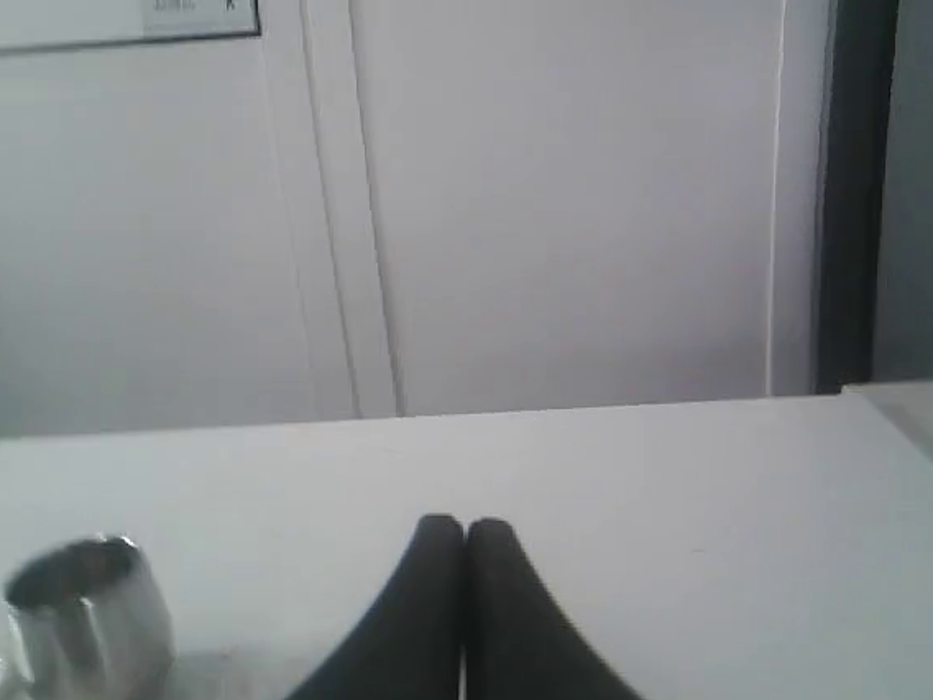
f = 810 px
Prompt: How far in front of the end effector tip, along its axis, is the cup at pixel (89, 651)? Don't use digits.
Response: Twenty-three centimetres.

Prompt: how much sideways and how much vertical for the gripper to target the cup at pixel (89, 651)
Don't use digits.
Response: Left eighteen centimetres; down twenty centimetres.

